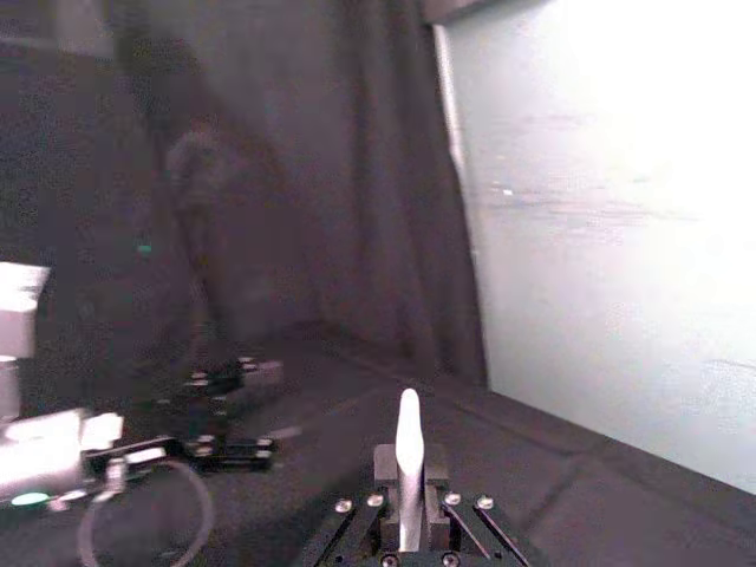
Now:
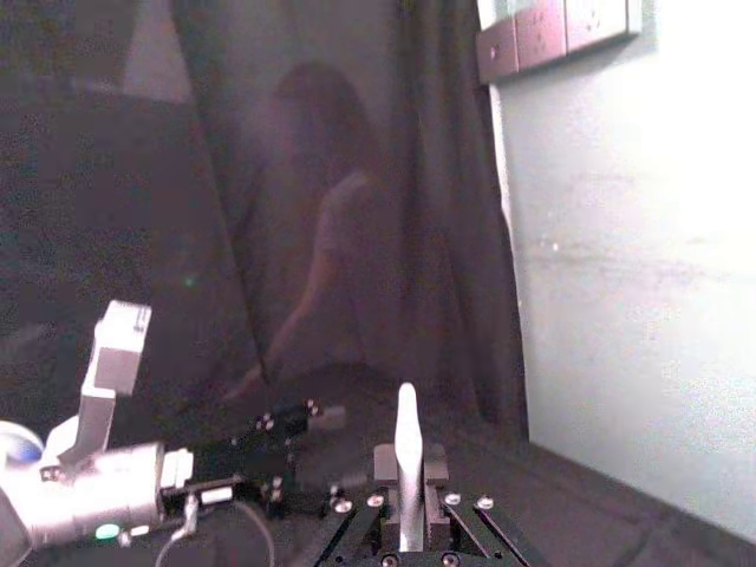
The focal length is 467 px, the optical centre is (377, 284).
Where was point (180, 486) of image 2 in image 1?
[102, 448]
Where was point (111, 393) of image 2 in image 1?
[6, 359]
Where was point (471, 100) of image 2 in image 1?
[417, 42]
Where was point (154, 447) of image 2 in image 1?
[74, 413]
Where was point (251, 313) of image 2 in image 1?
[200, 276]
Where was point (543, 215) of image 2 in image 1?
[495, 161]
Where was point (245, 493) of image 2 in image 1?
[176, 451]
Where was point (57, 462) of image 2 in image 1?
out of view
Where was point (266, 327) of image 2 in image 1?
[218, 290]
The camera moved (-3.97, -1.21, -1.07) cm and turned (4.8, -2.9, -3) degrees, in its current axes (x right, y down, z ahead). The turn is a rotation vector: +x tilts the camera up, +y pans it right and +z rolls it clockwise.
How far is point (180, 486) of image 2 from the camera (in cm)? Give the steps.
Match in image 1: (102, 448)
Lens distortion: small
Corrected for the turn = (102, 448) rotated by (-4.8, 2.9, 3) degrees = (116, 474)
Disparity in x = 116 − 180 = -64 px
Pixels from centre = 116 − 377 = -261 px
Depth = (focal length × move right − pixels from centre × move ahead) / disparity = (467 × (-3.97) − (-261) × (-1.07)) / (-64) = (-1853.99 − 279.27) / (-64) = -2133.26 / (-64) = 33.3 cm
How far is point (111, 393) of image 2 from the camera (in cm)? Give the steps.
Match in image 1: (6, 359)
Lens distortion: small
Corrected for the turn = (6, 359) rotated by (-4.8, 2.9, 3) degrees = (34, 377)
Disparity in x = 34 − 111 = -77 px
Pixels from centre = 34 − 377 = -343 px
Depth = (focal length × move right − pixels from centre × move ahead) / disparity = (467 × (-3.97) − (-343) × (-1.07)) / (-77) = (-1853.99 − 367.01) / (-77) = -2221 / (-77) = 28.8 cm
